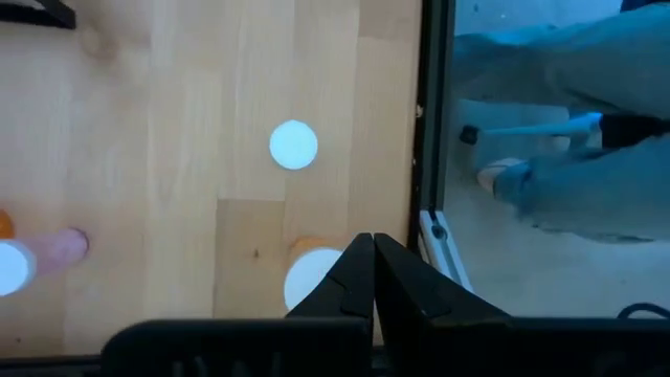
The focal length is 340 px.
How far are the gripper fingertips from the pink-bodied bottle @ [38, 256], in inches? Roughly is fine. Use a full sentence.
The pink-bodied bottle @ [38, 256] is located 7 in from the end effector's fingertips.
